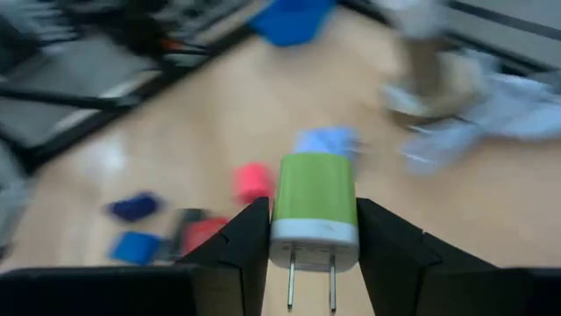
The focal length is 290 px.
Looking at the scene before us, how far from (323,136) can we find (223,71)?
339 millimetres

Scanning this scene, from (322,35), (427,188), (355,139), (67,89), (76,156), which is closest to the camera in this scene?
(427,188)

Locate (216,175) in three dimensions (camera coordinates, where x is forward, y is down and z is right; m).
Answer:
(0.371, 0.020, -0.086)

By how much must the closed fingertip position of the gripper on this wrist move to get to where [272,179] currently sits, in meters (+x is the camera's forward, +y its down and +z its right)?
(0.216, 0.004, -0.022)

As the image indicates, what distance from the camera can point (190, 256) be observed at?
0.062 metres

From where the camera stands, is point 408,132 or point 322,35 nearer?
point 408,132

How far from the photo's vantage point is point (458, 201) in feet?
0.750

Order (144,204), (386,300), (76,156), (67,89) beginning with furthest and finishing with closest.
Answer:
(67,89)
(76,156)
(144,204)
(386,300)

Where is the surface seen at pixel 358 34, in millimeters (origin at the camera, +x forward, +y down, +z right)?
(444, -197, 121)

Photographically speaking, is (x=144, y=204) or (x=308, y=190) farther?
(x=144, y=204)

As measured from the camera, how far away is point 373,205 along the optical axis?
0.310 feet

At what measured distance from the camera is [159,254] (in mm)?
322

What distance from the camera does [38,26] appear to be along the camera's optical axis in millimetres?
362

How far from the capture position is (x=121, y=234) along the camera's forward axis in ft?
1.225

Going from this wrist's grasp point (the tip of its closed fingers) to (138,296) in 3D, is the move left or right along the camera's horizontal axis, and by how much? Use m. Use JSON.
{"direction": "left", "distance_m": 0.029}

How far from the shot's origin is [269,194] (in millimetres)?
291

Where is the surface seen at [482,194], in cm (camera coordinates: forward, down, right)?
(22.4, 2.8, 16.0)

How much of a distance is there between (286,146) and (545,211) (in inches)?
9.58

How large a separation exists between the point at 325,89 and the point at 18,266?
20.64 inches

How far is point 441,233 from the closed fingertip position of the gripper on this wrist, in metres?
0.162

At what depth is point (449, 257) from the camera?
0.198 feet

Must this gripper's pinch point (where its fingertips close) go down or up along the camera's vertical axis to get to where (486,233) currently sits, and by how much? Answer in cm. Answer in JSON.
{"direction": "down", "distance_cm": 3.5}

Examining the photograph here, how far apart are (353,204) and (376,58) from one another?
13.81 inches

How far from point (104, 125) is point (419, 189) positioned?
63.9cm

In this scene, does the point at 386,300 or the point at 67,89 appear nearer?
the point at 386,300

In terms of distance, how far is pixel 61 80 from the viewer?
638 mm

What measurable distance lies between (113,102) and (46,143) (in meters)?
0.207
